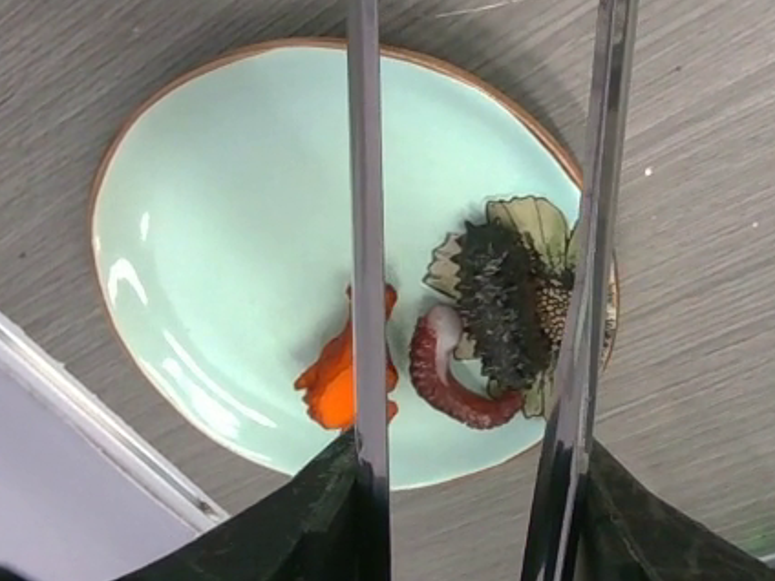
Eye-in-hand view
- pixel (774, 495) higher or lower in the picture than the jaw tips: lower
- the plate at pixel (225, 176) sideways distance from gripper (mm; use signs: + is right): -88
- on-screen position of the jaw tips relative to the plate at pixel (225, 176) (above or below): below
